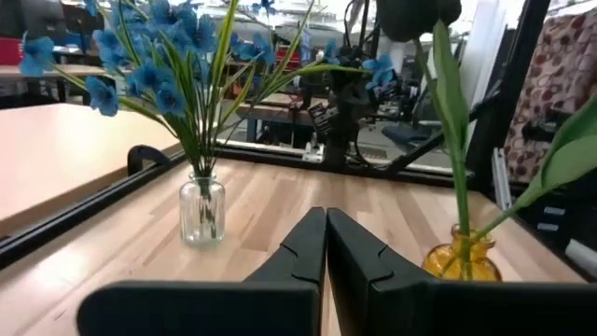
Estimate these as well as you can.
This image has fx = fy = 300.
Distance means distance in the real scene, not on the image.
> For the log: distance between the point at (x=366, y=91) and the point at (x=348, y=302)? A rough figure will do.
My estimate is 54 centimetres.
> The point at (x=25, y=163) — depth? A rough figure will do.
It's roughly 63 centimetres from the lens.
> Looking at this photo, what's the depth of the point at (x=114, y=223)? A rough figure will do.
It's roughly 45 centimetres from the lens.
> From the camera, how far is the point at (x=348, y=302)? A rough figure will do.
Roughly 8 centimetres.
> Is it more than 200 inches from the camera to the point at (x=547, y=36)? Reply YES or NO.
NO
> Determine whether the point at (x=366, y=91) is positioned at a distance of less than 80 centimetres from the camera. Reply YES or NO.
YES
